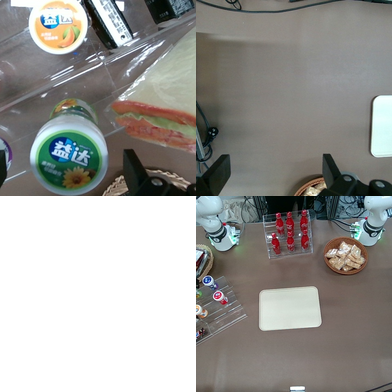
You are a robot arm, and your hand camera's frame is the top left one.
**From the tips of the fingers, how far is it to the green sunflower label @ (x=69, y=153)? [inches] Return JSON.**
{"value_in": 0.7}

